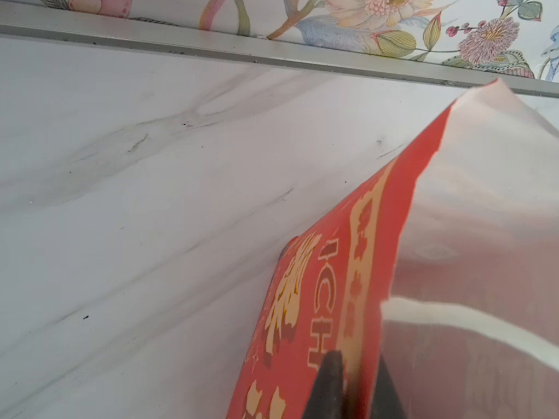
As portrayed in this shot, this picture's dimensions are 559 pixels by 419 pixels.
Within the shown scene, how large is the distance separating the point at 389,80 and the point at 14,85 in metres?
0.358

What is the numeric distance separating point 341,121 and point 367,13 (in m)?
0.120

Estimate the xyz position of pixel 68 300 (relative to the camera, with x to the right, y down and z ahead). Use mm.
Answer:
(-143, 57, 303)

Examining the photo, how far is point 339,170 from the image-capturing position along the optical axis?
378 millimetres

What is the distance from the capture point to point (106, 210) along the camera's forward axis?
0.320 m

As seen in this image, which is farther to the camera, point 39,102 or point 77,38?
point 77,38

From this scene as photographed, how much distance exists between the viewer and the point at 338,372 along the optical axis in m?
0.088

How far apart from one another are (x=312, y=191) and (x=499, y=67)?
383 millimetres

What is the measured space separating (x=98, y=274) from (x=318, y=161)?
0.201 metres

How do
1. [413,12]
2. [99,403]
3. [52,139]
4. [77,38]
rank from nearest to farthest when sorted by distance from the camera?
[99,403] → [52,139] → [77,38] → [413,12]

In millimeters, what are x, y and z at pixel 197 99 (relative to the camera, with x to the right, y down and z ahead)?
(-73, -97, 356)

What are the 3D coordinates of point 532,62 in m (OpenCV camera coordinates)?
(0.402, -0.218, 0.501)

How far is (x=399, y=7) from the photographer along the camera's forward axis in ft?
1.237

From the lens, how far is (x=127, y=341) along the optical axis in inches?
12.06

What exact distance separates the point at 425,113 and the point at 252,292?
283mm

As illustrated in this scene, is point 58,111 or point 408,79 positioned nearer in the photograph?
point 58,111

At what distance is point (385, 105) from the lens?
41.3cm

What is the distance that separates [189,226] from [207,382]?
0.369 ft

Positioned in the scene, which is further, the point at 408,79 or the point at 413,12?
the point at 408,79

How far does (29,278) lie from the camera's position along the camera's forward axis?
0.300 m

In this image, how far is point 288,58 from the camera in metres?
0.403

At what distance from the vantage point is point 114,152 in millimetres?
329

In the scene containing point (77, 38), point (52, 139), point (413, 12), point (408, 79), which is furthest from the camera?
point (408, 79)
